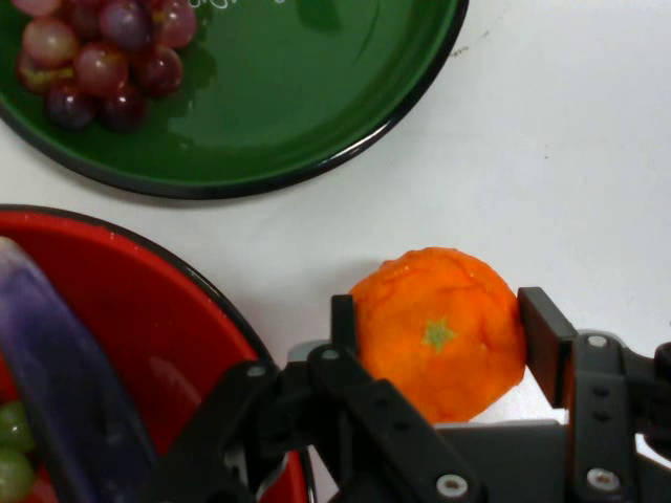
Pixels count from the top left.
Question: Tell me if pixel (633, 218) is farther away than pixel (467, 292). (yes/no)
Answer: yes

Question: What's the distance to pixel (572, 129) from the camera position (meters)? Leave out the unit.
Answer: 0.284

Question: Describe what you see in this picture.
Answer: A black robotic gripper is positioned around an orange fruit on a white surface. Nearby are a green dish with a bunch of reddish grapes and a red bowl holding a long purple vegetable and some green grapes.

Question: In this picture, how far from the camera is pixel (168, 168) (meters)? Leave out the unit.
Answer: 0.262

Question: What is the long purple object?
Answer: An eggplant, probably a toy one.

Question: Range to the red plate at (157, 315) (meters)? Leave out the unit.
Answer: 0.245

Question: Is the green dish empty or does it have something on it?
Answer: It has something on it, but much of its surface is bare.

